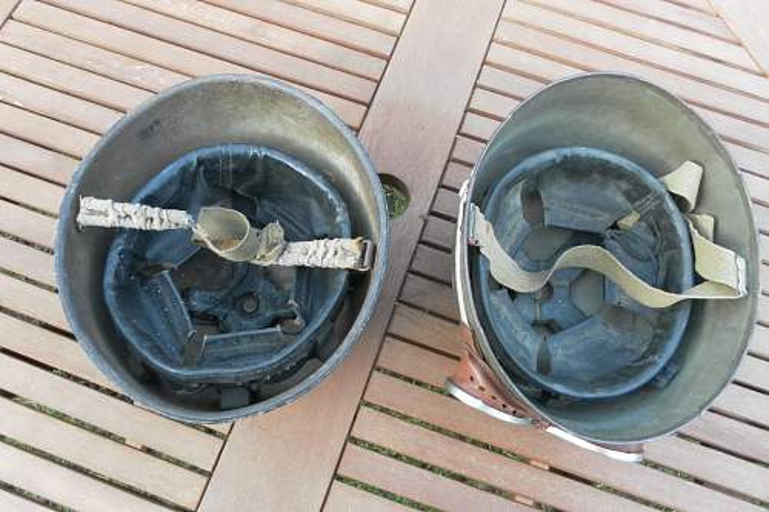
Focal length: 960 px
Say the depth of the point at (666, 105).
0.713 m
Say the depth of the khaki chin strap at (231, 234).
0.676 m
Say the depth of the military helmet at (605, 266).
0.725 m
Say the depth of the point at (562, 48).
0.877 m
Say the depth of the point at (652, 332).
0.739 m
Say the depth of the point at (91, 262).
0.686 m
